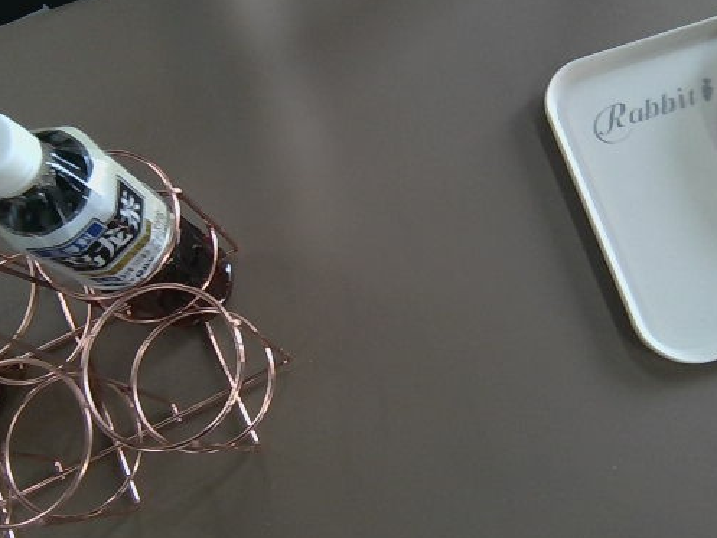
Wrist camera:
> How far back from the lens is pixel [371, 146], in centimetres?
Roughly 48.4 centimetres from the viewpoint.
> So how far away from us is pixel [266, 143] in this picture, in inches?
Around 19.5 inches.
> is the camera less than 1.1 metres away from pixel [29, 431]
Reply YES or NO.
YES
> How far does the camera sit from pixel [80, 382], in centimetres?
45.4 centimetres.
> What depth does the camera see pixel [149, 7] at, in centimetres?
54.3 centimetres, roughly.
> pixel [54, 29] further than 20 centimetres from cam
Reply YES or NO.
YES
